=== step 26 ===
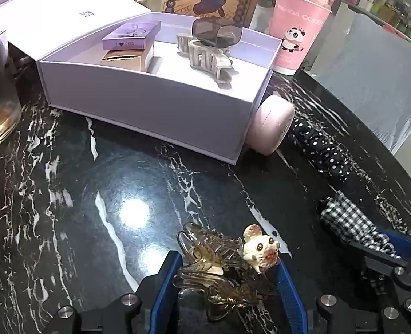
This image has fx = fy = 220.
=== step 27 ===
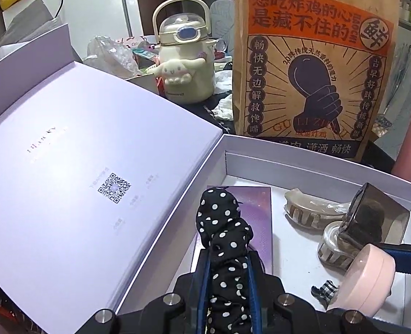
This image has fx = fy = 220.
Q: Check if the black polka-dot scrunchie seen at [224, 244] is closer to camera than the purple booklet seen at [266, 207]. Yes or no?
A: yes
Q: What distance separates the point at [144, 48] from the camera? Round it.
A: ~58 centimetres
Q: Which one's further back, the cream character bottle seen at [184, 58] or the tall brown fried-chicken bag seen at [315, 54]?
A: the cream character bottle
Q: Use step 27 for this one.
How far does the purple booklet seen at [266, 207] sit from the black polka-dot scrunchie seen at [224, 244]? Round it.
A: ~5 centimetres
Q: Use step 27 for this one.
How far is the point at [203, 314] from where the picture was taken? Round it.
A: ~7 centimetres
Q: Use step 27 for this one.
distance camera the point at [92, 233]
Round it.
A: ~13 centimetres
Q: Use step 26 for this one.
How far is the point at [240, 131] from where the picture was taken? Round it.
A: ~15 centimetres
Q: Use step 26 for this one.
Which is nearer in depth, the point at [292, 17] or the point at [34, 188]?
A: the point at [34, 188]
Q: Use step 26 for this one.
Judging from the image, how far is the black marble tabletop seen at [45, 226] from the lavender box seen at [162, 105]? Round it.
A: ~12 centimetres
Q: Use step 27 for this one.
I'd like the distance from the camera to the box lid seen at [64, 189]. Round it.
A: ~14 centimetres
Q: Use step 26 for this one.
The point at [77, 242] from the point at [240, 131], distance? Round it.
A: ~13 centimetres
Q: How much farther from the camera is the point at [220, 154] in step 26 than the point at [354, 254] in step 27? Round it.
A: 5 centimetres
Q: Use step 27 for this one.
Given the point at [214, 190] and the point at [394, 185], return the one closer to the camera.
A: the point at [214, 190]
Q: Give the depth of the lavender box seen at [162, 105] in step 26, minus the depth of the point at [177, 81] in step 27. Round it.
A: -18 centimetres
